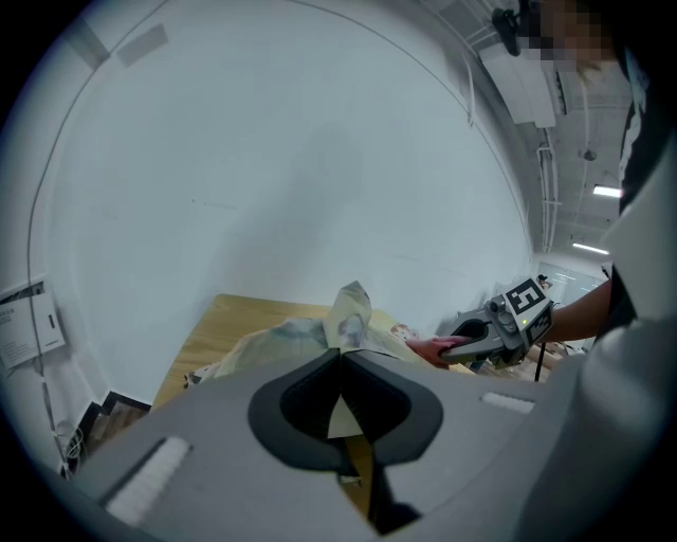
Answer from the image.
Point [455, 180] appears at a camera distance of 27.6 in.
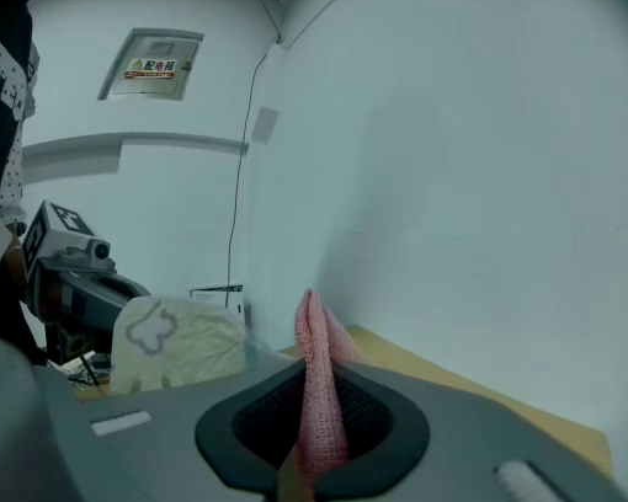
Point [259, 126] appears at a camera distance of 35.3 in.
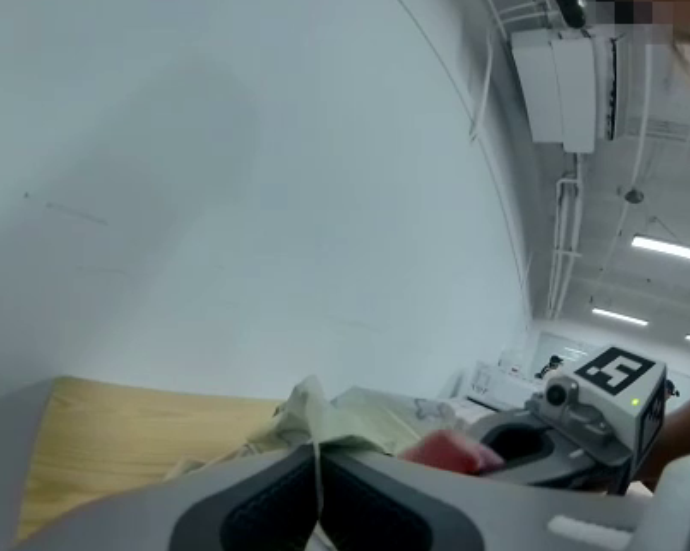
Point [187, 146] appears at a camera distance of 14.9 in.
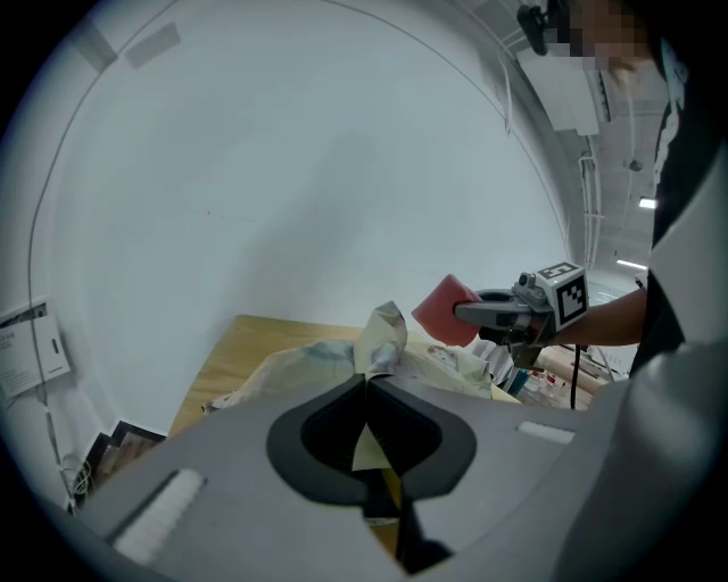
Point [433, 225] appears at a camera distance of 23.2 in.
